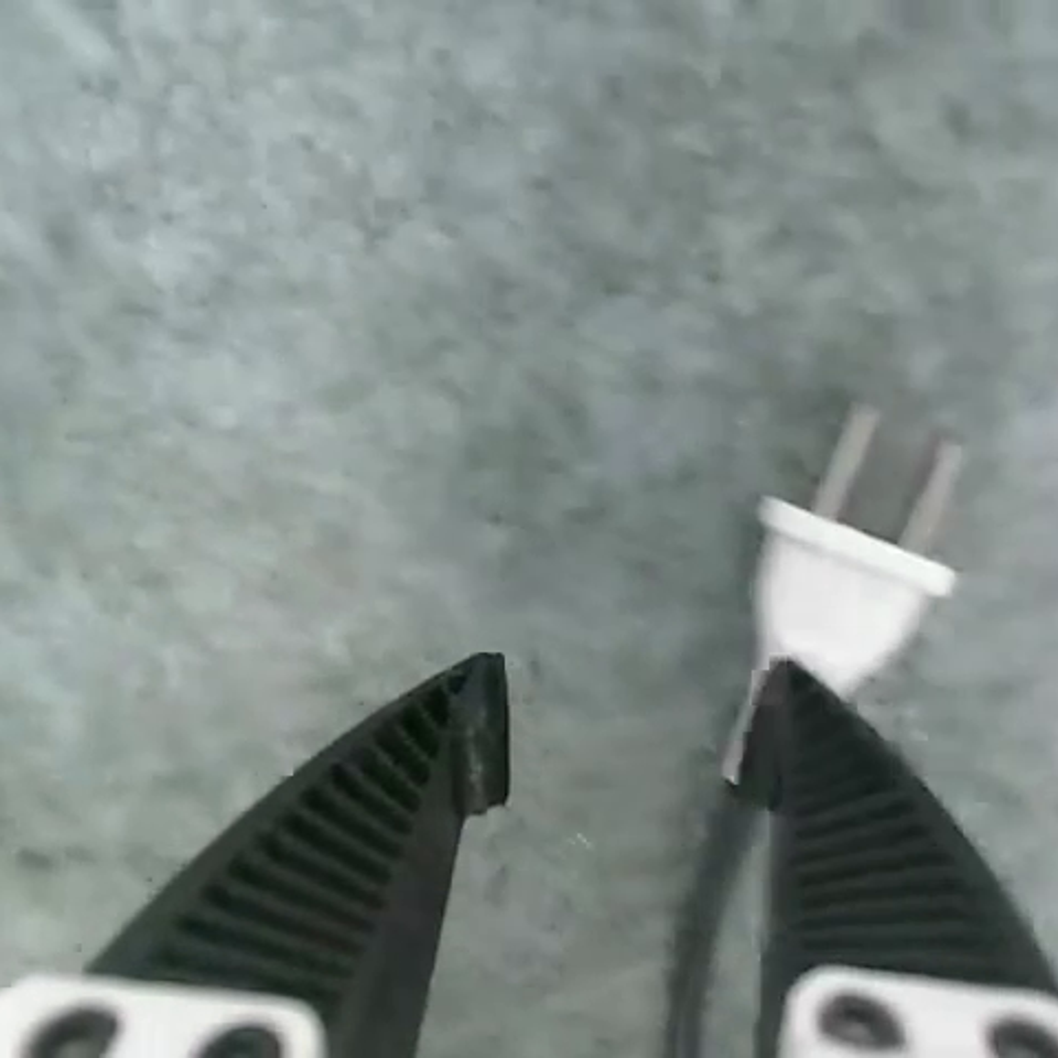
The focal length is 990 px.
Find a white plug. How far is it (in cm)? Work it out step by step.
Pixel: (843, 594)
Edge pixels: (755, 588), (923, 613)
Size in pixels = √((923 - 755)² + (613 - 588)²) = 170 px
Actual size ≈ 2.3 cm
Distance from the camera = focal length · actual size / size in pixels = 990 · 2.3 / 170 = 13.4 cm
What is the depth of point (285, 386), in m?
0.139
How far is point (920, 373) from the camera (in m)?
0.142
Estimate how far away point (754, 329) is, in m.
0.140
